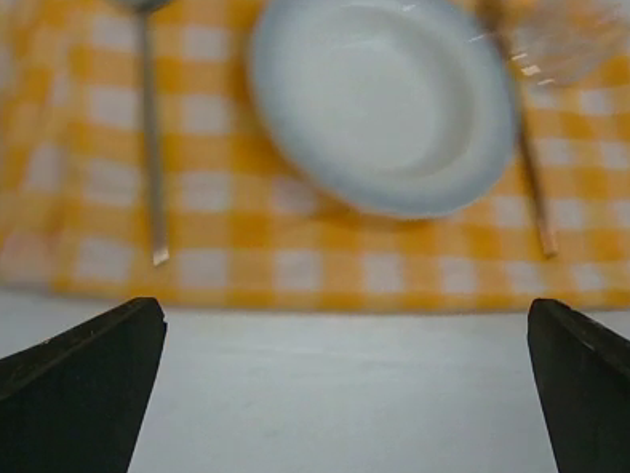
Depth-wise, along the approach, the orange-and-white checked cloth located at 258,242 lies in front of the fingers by 14.2 cm.
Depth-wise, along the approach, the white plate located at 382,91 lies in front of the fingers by 26.1 cm.
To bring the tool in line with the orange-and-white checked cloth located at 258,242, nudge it left.
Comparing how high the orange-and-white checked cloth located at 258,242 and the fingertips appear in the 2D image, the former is higher.
